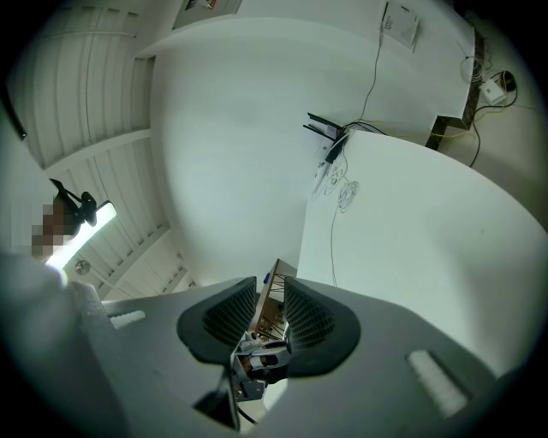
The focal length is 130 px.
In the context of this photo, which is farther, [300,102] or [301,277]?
[300,102]

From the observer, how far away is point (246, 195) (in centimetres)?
115.0

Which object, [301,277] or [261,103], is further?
[261,103]

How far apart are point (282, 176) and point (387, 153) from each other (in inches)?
31.27

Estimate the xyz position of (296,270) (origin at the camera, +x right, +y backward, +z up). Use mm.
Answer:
(309, -1575, -718)

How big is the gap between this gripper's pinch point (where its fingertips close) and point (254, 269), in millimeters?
1913

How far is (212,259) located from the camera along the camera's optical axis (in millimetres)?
2069

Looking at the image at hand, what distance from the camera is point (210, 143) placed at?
0.938 metres

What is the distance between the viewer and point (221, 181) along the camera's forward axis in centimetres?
113.2

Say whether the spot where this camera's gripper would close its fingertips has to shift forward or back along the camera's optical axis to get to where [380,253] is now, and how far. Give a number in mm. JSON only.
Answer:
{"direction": "forward", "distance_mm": 61}

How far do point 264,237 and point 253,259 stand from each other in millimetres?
504

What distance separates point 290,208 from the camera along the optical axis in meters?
1.107

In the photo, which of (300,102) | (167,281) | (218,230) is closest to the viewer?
(300,102)

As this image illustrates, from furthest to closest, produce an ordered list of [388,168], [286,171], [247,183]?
[247,183] > [286,171] > [388,168]

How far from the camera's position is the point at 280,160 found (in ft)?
2.956

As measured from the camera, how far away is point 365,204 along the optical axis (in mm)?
259

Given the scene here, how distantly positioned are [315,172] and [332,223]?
597 mm

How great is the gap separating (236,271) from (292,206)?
160.6 cm

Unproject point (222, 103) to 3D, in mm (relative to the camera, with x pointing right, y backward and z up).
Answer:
(-366, -730, 816)

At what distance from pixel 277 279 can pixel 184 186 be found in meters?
1.670

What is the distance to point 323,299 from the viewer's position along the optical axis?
0.216 feet

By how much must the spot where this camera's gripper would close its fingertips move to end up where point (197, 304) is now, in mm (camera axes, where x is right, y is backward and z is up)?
(-36, 48, 2)

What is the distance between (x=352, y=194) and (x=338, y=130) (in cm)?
41.2

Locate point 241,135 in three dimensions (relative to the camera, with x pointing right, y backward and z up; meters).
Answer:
(-0.227, -0.855, 0.588)

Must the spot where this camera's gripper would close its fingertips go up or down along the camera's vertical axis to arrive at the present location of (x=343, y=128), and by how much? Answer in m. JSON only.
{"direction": "up", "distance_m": 0.482}

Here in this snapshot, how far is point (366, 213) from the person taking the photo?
247 millimetres
